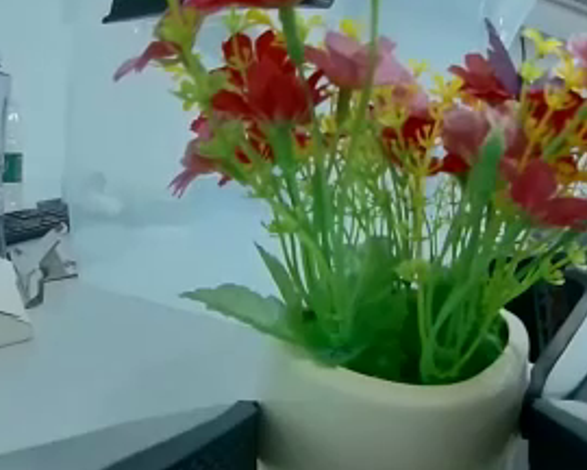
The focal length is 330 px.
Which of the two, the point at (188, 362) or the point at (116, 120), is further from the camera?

point at (116, 120)

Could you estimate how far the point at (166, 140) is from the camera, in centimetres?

97.2

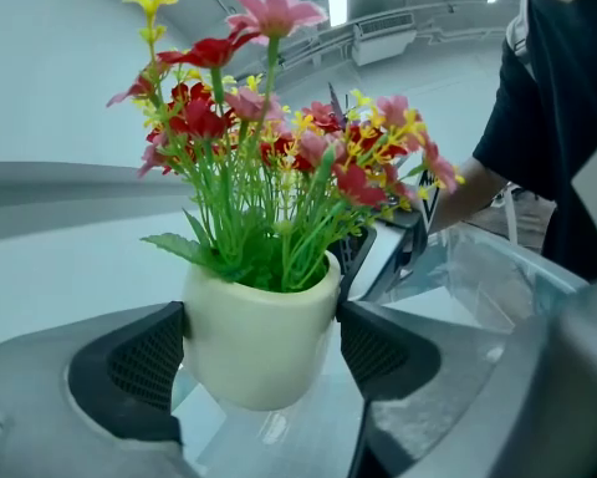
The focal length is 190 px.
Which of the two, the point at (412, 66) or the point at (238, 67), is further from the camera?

point at (412, 66)

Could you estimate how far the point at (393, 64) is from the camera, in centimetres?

222.6

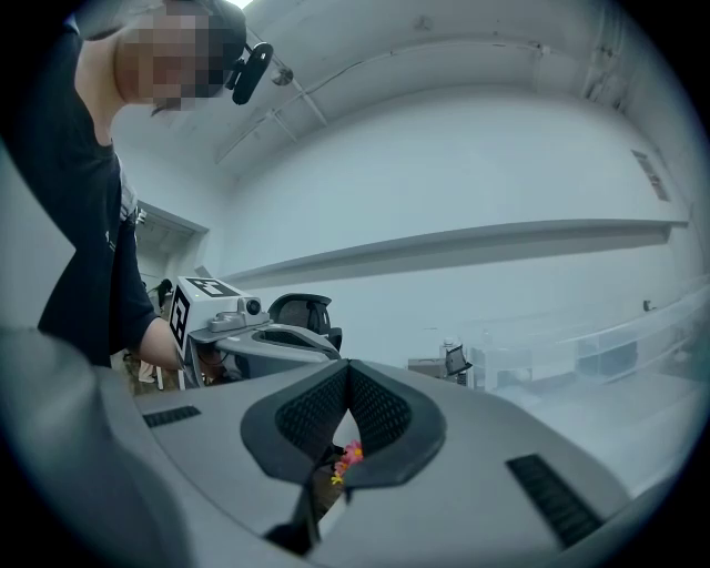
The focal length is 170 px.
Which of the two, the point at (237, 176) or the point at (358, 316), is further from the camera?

point at (237, 176)

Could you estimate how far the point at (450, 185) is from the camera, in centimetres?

82.9

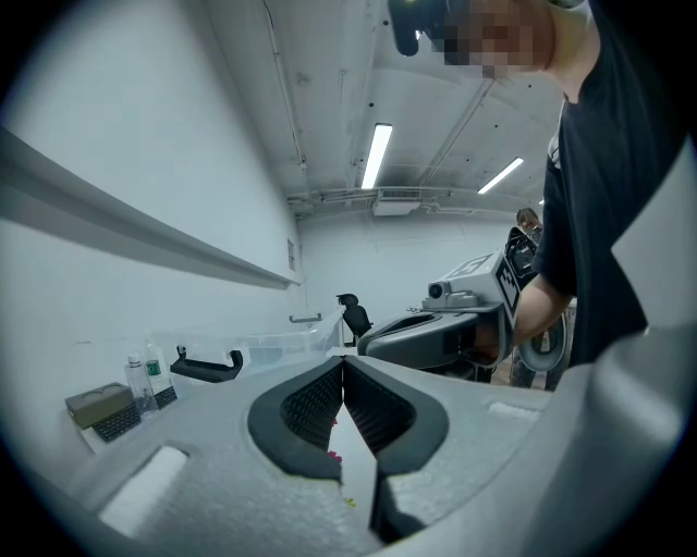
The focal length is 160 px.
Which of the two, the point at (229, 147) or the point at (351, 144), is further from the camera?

point at (351, 144)

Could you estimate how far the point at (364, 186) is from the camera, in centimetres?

255.2

